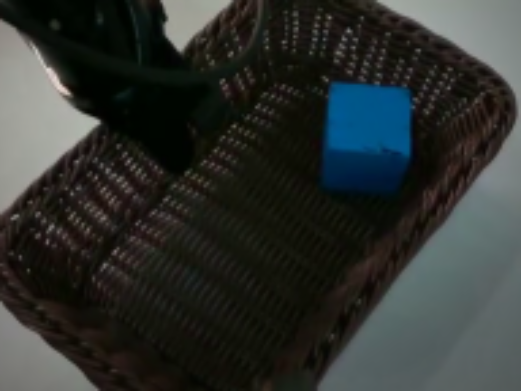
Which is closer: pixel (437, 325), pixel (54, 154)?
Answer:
Pixel (437, 325)
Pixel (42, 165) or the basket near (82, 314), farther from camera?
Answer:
Pixel (42, 165)
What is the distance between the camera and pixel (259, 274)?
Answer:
43.1 cm
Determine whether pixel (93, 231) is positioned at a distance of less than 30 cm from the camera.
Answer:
No
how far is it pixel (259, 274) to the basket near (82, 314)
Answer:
10.8 cm
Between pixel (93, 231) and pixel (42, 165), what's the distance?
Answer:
8.1 cm
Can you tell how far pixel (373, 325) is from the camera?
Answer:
42.0 cm
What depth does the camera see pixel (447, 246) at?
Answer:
44.6 cm
